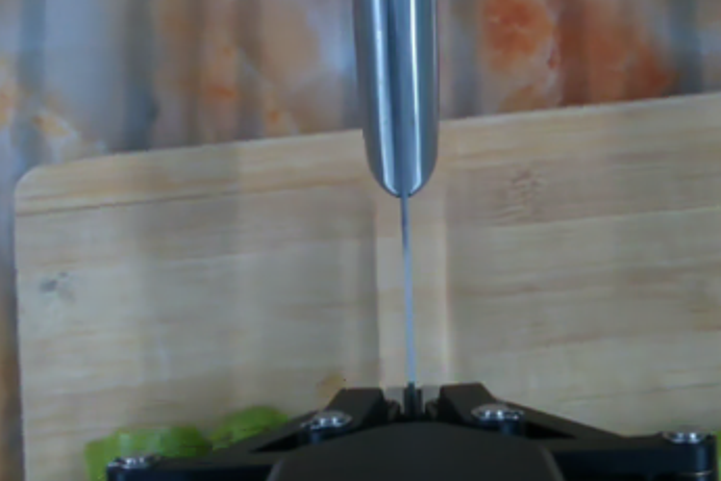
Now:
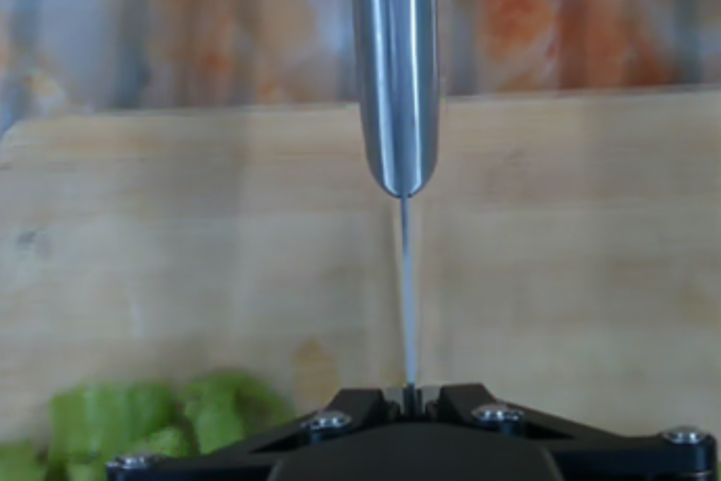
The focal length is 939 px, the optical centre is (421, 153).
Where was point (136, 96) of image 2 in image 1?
[146, 131]
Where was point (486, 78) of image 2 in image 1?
[489, 93]
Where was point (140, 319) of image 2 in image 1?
[167, 356]
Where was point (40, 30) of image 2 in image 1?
[44, 70]
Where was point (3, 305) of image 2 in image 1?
[32, 349]
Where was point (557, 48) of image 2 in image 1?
[558, 59]
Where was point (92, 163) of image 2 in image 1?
[108, 205]
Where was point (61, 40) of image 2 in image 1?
[66, 80]
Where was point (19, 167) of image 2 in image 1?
[37, 213]
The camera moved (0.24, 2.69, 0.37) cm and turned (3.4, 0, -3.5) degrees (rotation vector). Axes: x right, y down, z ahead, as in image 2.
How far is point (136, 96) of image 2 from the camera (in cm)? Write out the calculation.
Same point in image 1: (146, 131)
Lens distortion: small
Without the rotation = (146, 131) rotated by (-3.4, 0, 3.5) degrees = (146, 170)
Disparity in y = 170 - 96 = 74 px
Pixels from centre = 170 - 153 = 17 px
Depth = (focal length * move down - pixels from centre * move ahead) / disparity = (939 * 2.69 - 17 * 0.37) / 74 = (2525.91 - 6.29) / 74 = 2519.62 / 74 = 34.0 cm
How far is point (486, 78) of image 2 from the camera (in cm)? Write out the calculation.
Same point in image 1: (489, 93)
Lens distortion: small
Without the rotation = (489, 93) rotated by (-3.4, 0, 3.5) degrees = (491, 153)
Disparity in y = 153 - 78 = 75 px
Pixels from centre = 153 - 153 = 0 px
Depth = (focal length * move down - pixels from centre * move ahead) / disparity = (939 * 2.69 - 0 * 0.37) / 75 = (2525.91 - 0) / 75 = 2525.91 / 75 = 33.7 cm
